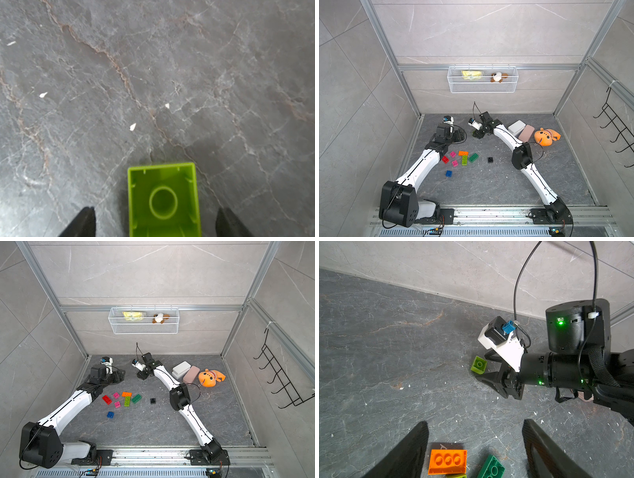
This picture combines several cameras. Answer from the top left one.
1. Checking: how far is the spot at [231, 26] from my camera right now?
13.4 cm
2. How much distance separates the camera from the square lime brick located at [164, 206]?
10.1 cm
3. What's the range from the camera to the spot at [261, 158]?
12.3 cm
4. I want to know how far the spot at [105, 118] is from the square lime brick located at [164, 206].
5.5 cm
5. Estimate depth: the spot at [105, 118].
12.2 cm
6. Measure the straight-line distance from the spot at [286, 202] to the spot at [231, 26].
10.6 cm
